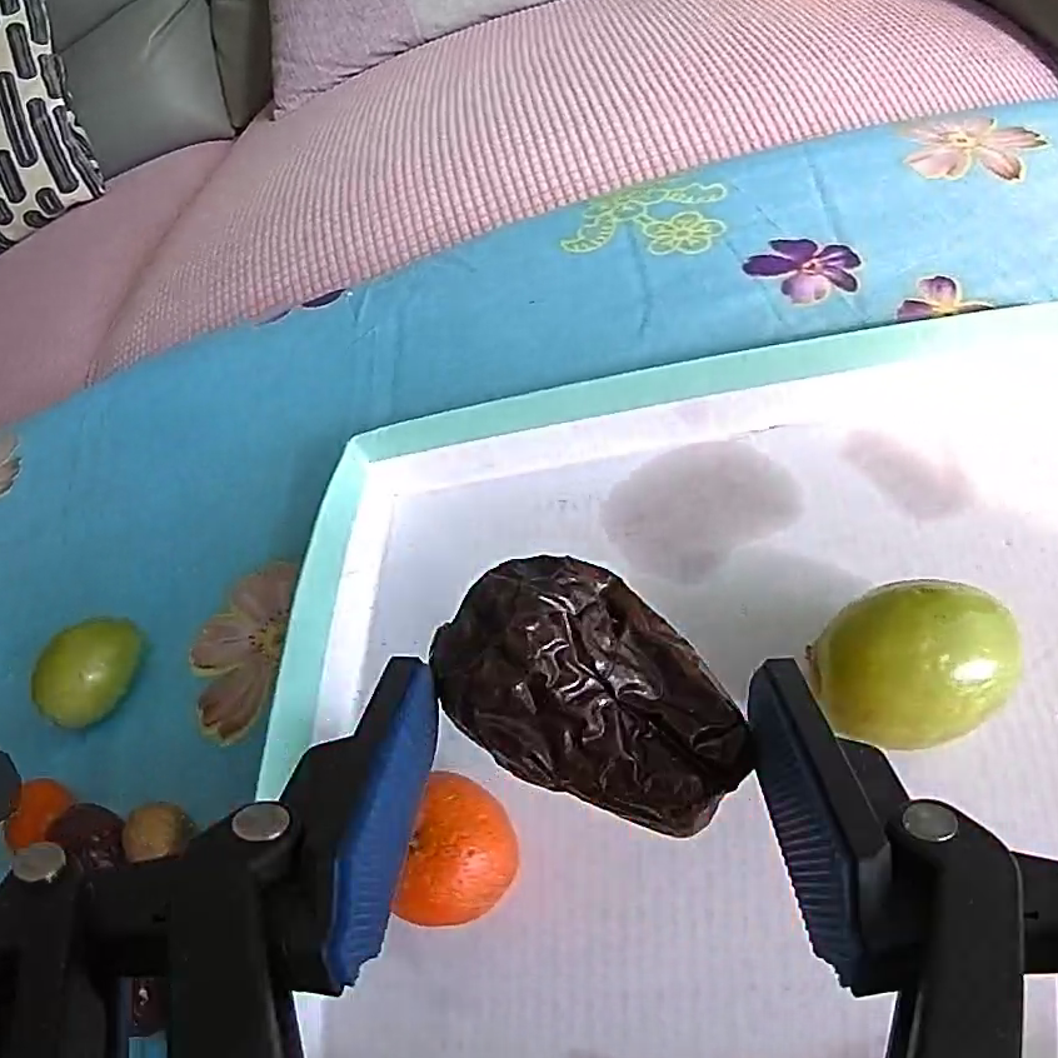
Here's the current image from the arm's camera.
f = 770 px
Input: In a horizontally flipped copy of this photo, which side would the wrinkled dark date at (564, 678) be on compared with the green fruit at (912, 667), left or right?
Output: right
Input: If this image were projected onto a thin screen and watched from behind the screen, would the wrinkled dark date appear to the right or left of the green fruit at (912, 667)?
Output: right
